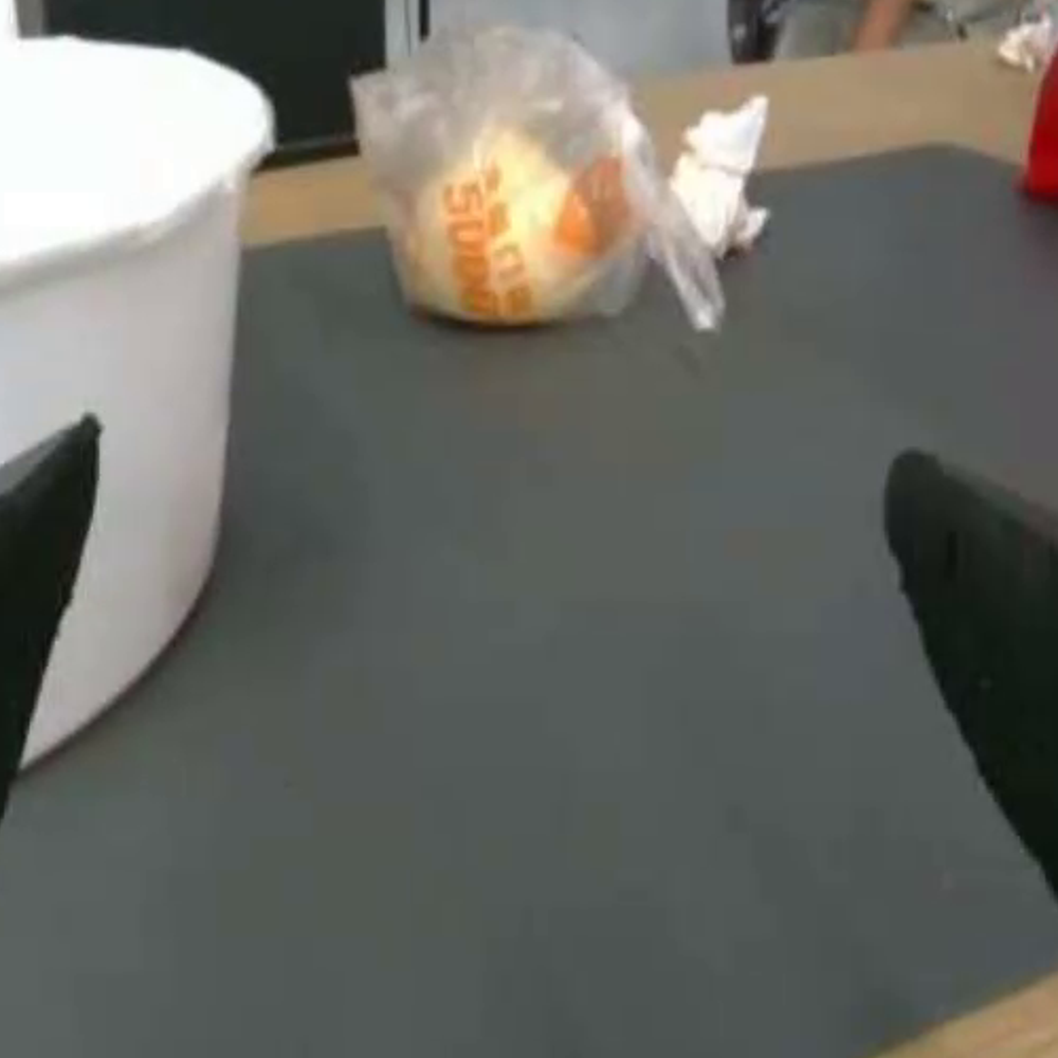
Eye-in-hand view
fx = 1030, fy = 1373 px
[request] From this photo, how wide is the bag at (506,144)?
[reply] 9.9 cm
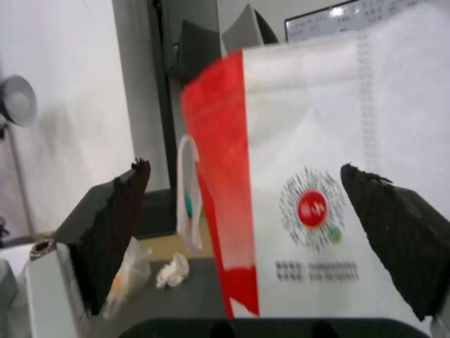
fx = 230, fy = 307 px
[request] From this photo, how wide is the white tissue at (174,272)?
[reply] 5.1 cm
